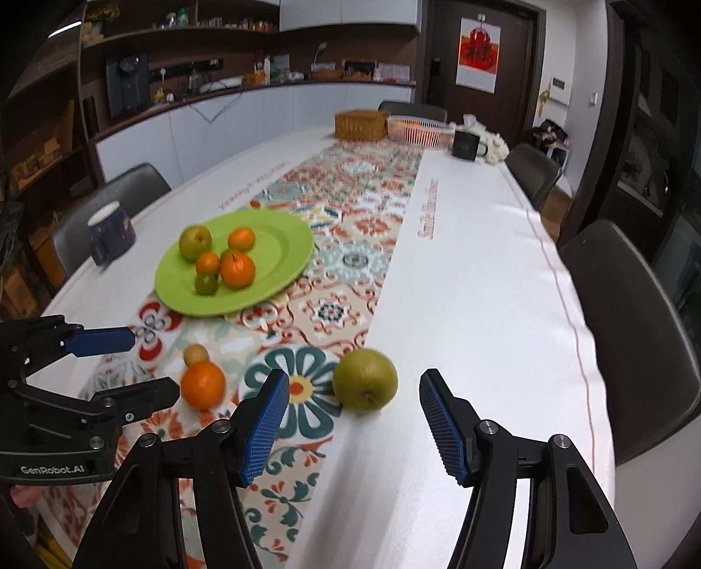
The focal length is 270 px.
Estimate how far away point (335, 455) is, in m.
0.179
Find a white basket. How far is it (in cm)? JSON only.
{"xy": [427, 133], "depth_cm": 76.6}
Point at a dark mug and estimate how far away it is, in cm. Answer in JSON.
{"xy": [465, 143], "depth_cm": 69.3}
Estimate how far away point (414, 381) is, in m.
0.225
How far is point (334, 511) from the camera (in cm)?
14.8
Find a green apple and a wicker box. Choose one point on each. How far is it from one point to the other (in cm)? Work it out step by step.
Green apple: pixel (363, 382), depth ≈ 17.9 cm
Wicker box: pixel (354, 125), depth ≈ 77.8 cm
Offset across the image ≈ 65.4 cm
Depth offset = 77.8 - 17.9 = 59.9 cm
Total distance = √(offset across the image² + depth offset²) = √(65.4² + 59.9²) = 88.7 cm
